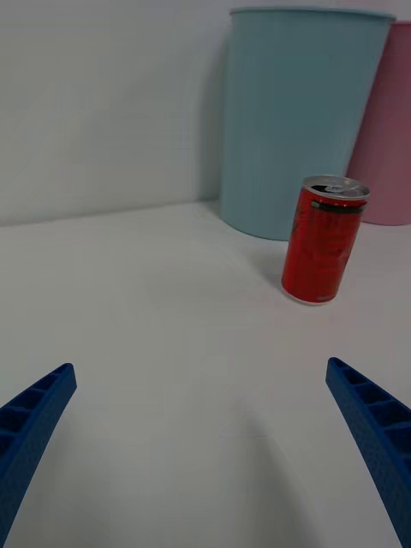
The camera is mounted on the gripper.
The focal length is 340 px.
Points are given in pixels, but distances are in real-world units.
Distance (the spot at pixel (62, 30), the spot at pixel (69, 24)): 1.0 cm
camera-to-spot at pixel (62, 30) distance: 33.1 cm
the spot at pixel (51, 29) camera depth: 32.8 cm
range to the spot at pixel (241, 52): 33.1 cm
